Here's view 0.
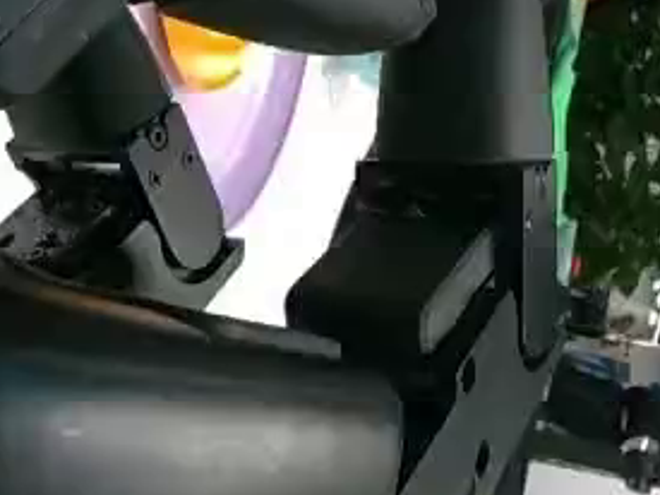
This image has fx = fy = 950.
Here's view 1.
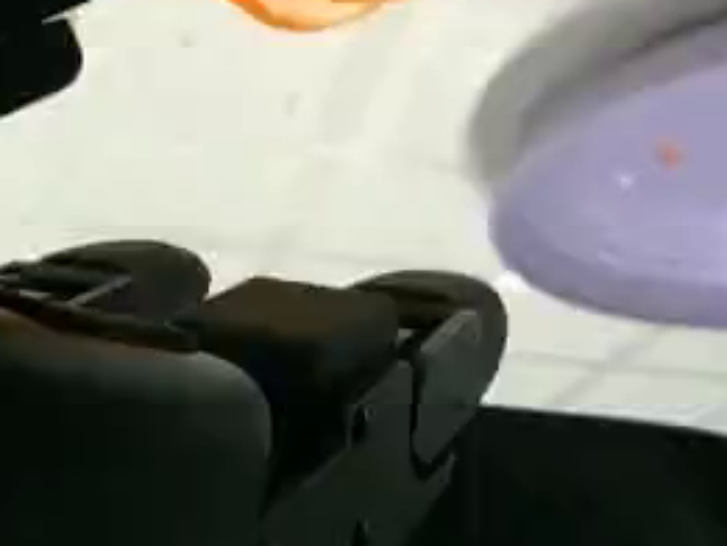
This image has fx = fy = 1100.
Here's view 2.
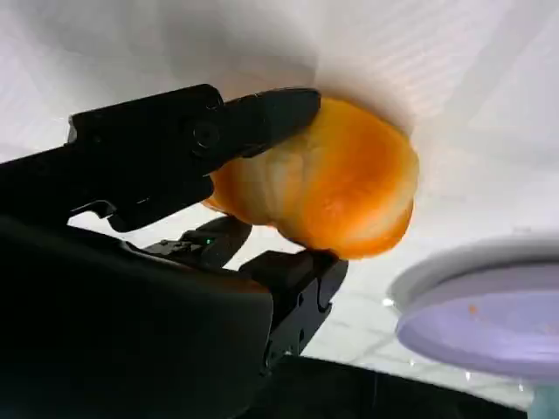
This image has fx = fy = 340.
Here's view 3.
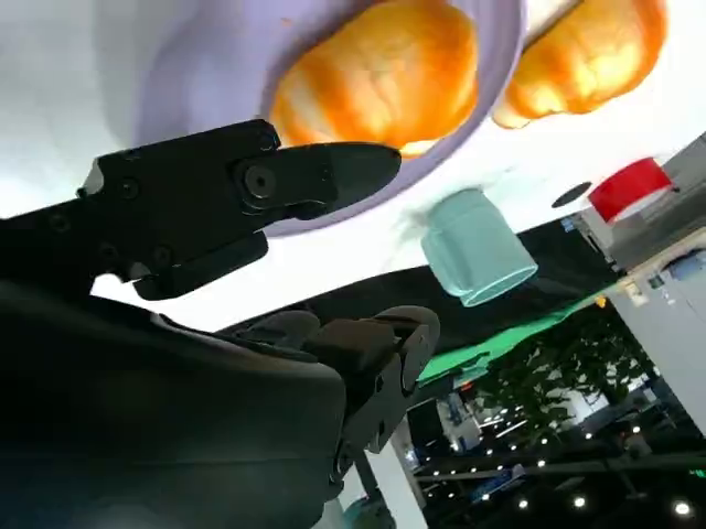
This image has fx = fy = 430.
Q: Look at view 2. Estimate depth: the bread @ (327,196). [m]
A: about 0.122 m
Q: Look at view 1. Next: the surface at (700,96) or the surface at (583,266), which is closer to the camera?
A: the surface at (700,96)
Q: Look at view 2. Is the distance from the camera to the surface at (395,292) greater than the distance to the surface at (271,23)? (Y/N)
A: Y
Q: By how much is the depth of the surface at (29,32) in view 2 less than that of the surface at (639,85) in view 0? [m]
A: 3.891 m
